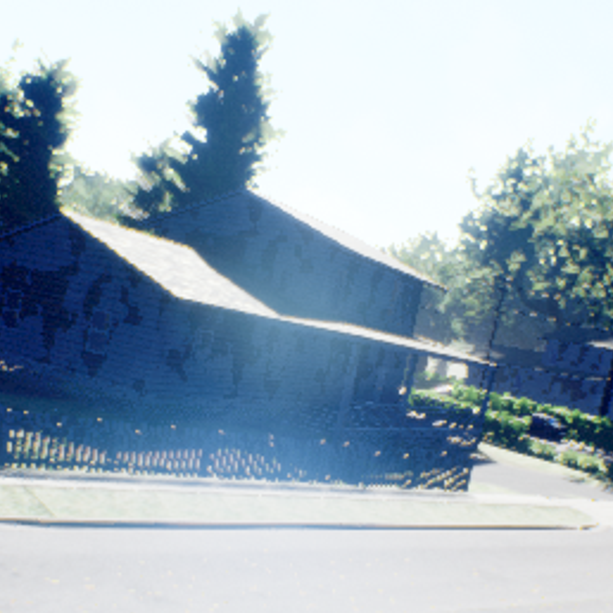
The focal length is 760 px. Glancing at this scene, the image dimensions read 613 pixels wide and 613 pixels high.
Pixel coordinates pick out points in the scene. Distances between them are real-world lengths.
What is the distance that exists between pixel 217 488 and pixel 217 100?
46.6 meters

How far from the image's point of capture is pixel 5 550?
35.9ft

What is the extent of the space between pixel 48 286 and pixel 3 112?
33190 mm

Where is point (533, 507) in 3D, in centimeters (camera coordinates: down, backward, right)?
(658, -2413, 728)

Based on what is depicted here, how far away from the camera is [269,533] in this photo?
49.2ft

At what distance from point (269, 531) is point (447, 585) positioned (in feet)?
12.2

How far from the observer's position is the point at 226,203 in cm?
3753

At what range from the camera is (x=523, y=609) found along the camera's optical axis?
43.9 ft

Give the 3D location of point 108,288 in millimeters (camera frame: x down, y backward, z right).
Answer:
(-475, -26878, -7047)

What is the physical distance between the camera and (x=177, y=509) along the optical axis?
1491 cm

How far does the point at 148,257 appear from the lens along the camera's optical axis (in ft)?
90.8

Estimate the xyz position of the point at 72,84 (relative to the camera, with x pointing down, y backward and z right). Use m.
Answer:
(-16.81, -61.32, -18.36)

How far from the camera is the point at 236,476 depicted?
19.1m

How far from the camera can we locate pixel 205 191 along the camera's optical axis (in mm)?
56422

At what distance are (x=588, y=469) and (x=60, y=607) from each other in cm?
3473

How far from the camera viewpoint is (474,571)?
15267 mm

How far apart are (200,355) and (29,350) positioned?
263 inches

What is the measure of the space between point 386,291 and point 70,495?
26510 millimetres
